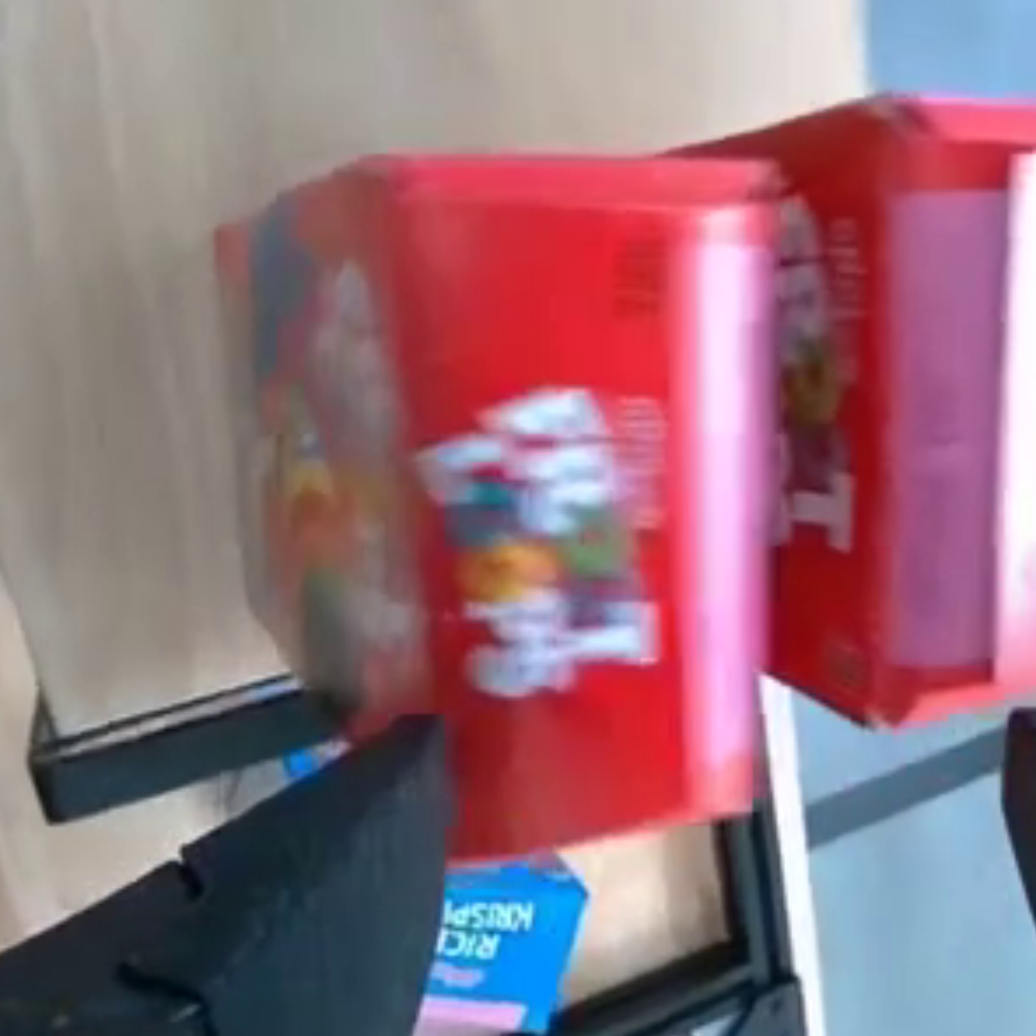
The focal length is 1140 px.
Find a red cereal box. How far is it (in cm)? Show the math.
Pixel: (498, 309)
Endpoints: (495, 159), (495, 855)
Span in the image = 855 - 159 = 696 px
Actual span ≈ 6.9 cm
Distance from the camera = focal length · actual span / span in the image = 1140 · 6.9 / 696 = 11.3 cm
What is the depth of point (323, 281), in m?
0.127
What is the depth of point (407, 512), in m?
0.109
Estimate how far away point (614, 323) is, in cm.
10.7
